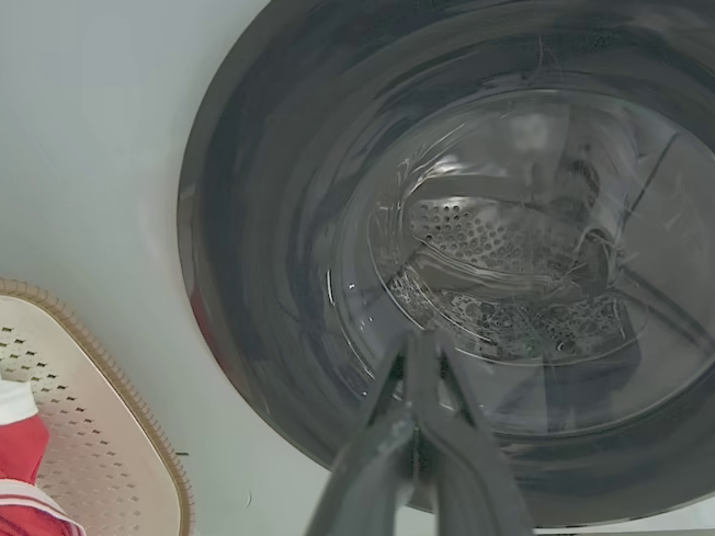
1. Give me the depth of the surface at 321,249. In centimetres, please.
Roughly 39.0 centimetres.
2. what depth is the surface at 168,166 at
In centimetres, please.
It's roughly 38.9 centimetres from the lens.
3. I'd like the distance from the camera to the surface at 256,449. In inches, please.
Depth: 20.4 inches.
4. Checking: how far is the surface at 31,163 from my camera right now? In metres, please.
Its depth is about 0.413 metres.
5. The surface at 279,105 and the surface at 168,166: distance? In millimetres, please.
Roughly 101 millimetres in a straight line.
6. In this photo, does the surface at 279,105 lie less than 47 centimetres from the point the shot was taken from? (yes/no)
yes
